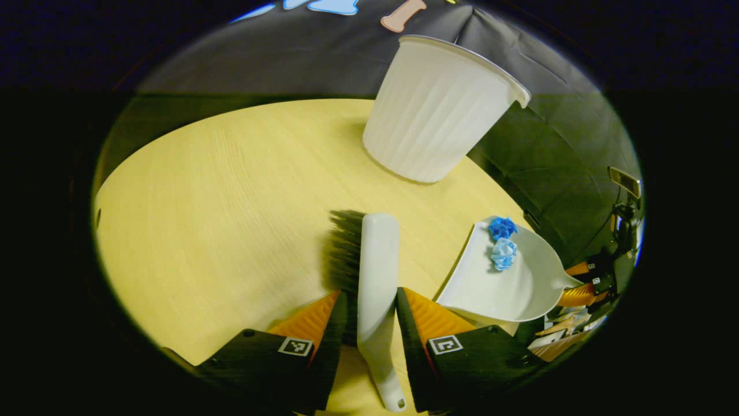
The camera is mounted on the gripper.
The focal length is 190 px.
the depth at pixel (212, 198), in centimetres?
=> 13 centimetres
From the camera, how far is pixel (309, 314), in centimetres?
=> 8 centimetres
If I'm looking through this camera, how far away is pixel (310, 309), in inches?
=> 4 inches
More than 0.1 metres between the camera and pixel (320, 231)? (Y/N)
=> Y
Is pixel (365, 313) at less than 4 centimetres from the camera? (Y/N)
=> N
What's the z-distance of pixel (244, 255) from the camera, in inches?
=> 5 inches
